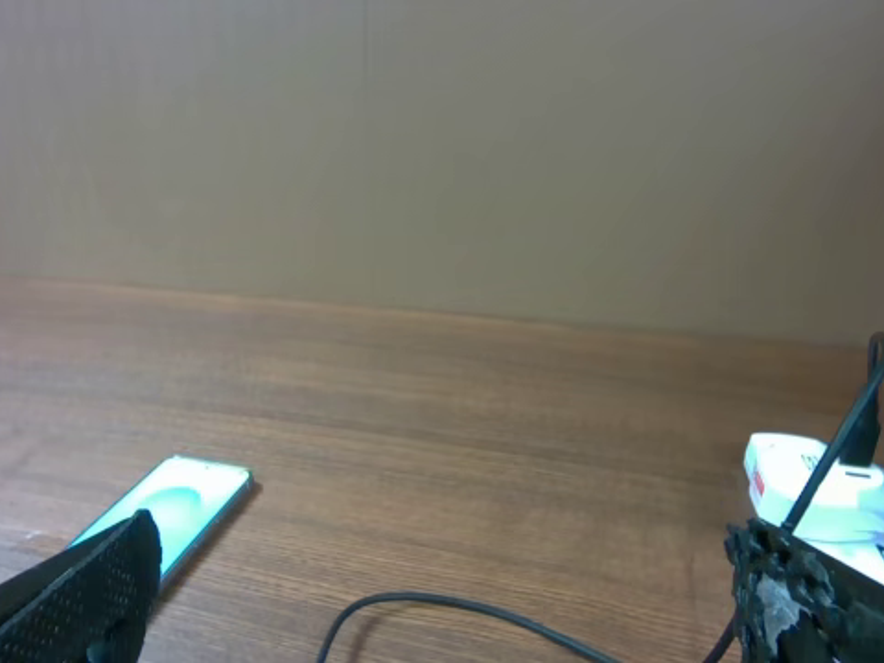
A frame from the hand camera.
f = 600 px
Find: distance between gripper tips and the white plug located at (857, 509). Answer in millimetres. Reply in plain English. Measured at the fingertips, my distance to the white plug located at (857, 509) is 301 mm.
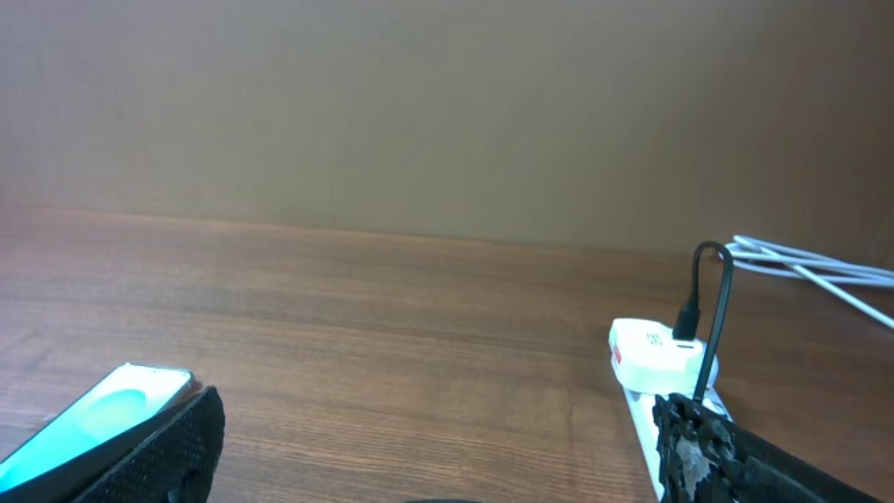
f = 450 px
Find: distance between gripper tips and the phone located at (137, 390). Answer in millimetres. Reply in plain English. Measured at the fingertips, my distance to the phone located at (137, 390) is 344 mm.
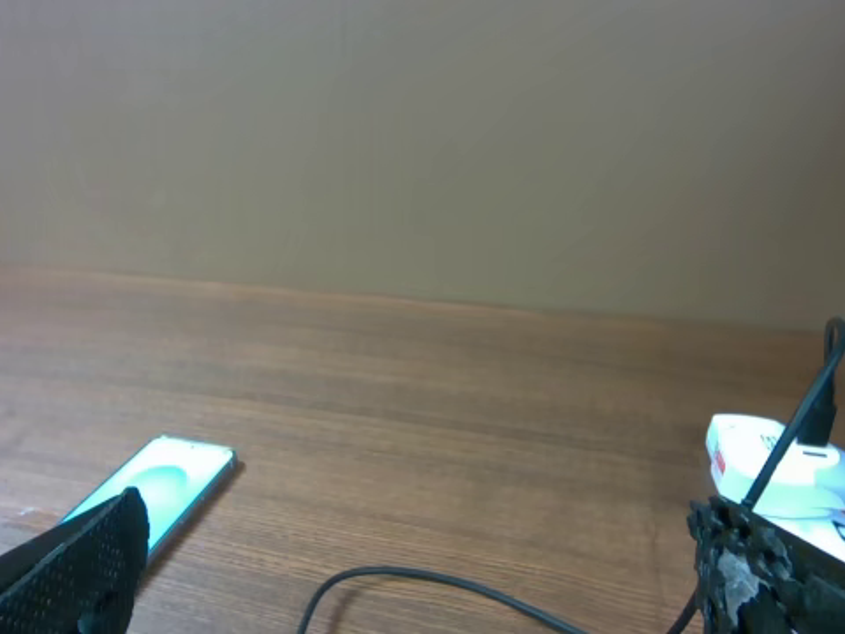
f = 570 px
Find: distance between gripper tips and the phone located at (176, 469). Answer in millimetres. Reply in plain English. Measured at the fingertips, my distance to the phone located at (176, 469) is 329 mm.
